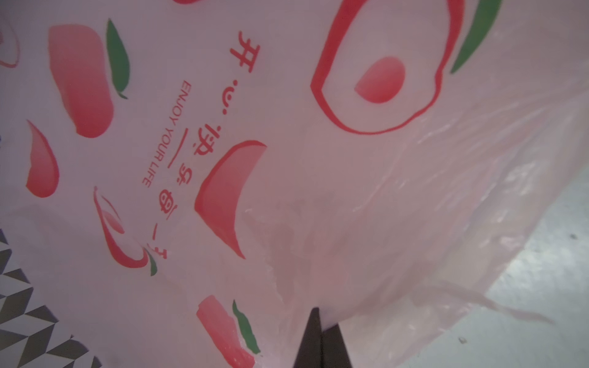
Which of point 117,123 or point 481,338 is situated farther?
point 117,123

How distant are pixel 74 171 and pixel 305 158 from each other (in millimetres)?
188

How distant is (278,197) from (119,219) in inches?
5.37

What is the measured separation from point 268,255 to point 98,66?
0.158m

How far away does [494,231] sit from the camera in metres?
0.087

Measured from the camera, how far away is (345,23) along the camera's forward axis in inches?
3.36

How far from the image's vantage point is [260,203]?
121 millimetres

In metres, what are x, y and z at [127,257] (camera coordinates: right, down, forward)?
(-0.149, 0.045, 0.167)

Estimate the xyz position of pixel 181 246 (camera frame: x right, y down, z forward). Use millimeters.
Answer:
(-92, 32, 145)

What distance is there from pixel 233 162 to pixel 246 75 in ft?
0.144

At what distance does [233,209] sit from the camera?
0.128 meters

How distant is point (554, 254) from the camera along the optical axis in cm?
7.8

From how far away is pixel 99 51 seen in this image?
0.131 metres

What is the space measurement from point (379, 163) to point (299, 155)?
0.128ft

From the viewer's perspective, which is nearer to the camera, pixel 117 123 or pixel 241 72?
pixel 241 72

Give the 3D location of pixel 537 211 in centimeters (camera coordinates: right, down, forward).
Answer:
(8.6, 0.4, 7.8)

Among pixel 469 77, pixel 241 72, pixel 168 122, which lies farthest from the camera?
pixel 168 122

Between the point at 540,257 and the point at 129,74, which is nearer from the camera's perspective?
the point at 540,257

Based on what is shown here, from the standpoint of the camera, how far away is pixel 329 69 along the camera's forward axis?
0.301 ft

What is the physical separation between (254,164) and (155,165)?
76mm

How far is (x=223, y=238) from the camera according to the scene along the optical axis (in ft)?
0.443

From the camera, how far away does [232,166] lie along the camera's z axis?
12.0 cm

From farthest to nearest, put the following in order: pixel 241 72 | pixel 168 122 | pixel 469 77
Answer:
pixel 168 122 → pixel 241 72 → pixel 469 77
